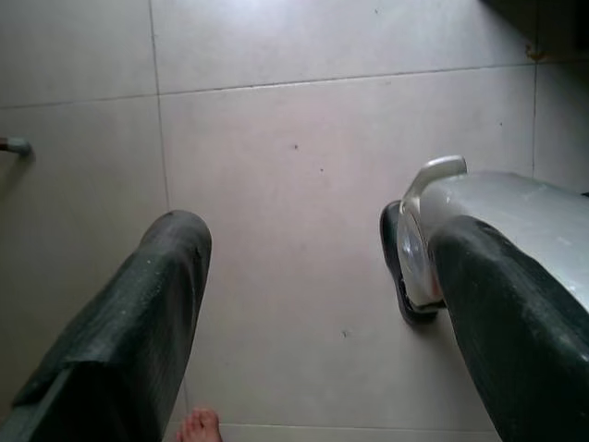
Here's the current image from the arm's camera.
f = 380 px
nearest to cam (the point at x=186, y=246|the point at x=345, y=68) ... point at x=186, y=246
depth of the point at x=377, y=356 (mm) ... 615
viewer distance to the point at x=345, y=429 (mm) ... 634
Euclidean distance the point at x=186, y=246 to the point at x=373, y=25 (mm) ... 585
